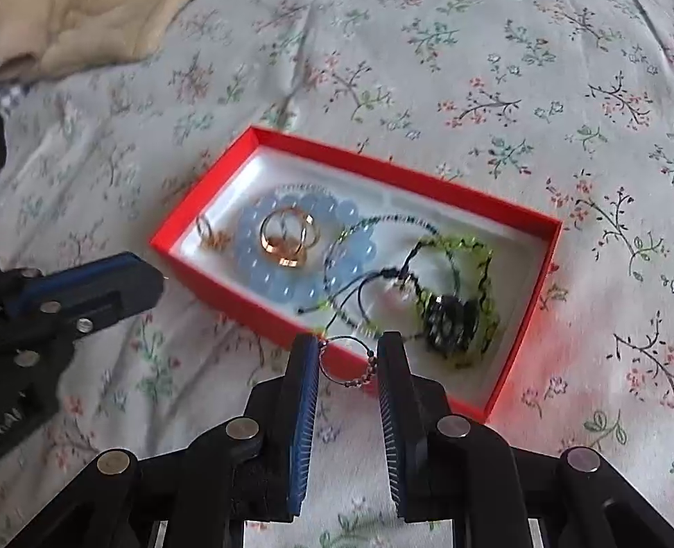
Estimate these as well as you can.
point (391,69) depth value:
306 mm.
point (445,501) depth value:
66 mm.
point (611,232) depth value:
211 mm.
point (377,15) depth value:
321 mm.
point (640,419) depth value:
158 mm.
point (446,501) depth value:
66 mm.
